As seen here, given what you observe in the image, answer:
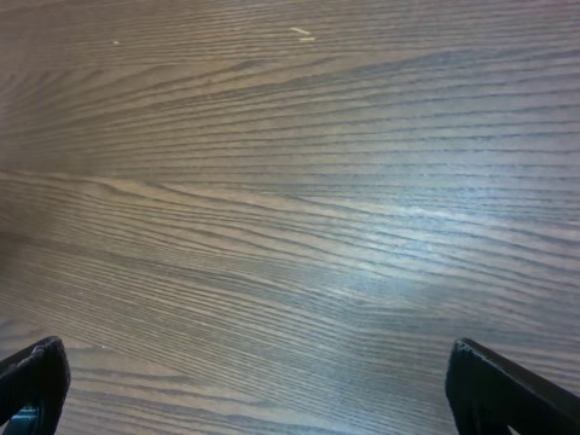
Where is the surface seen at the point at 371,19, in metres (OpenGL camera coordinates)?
(0.066, 0.161, -0.325)

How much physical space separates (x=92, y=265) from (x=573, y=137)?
0.410m

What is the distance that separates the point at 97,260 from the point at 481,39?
382mm

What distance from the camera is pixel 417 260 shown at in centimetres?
29.0

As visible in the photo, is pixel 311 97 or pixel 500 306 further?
pixel 311 97

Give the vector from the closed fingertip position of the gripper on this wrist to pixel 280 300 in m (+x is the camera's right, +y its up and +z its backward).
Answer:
(0.001, -0.032, -0.221)

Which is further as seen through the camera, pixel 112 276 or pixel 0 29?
pixel 0 29

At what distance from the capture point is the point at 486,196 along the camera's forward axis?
28.2 centimetres

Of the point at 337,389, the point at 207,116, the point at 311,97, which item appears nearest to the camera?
the point at 337,389

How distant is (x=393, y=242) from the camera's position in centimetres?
29.6

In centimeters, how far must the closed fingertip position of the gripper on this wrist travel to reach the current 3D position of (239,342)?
23.8

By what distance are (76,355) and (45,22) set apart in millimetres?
394

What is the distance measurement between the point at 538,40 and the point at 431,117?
0.085 m

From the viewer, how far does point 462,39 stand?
0.301 metres

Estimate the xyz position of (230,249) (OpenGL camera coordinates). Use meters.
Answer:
(-0.052, -0.027, -0.334)

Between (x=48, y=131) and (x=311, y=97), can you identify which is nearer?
(x=311, y=97)

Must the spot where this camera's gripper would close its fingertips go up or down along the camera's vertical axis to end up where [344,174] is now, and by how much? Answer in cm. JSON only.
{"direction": "up", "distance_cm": 6.8}

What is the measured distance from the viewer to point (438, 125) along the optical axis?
11.73 inches

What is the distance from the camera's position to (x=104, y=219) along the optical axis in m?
0.379

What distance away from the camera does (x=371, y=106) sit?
0.315m

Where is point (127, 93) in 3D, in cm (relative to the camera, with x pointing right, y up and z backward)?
(-16.9, 12.9, -39.3)

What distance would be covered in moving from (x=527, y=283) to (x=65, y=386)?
273 mm

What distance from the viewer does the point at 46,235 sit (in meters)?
0.401

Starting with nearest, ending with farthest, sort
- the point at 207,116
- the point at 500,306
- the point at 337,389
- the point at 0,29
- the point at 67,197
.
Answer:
the point at 500,306
the point at 337,389
the point at 207,116
the point at 67,197
the point at 0,29

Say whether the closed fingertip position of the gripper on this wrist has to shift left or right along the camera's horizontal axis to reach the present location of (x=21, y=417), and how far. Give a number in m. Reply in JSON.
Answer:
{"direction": "left", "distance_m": 0.047}

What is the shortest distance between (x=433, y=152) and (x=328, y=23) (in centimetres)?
14.4

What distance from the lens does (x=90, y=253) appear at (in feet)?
1.244
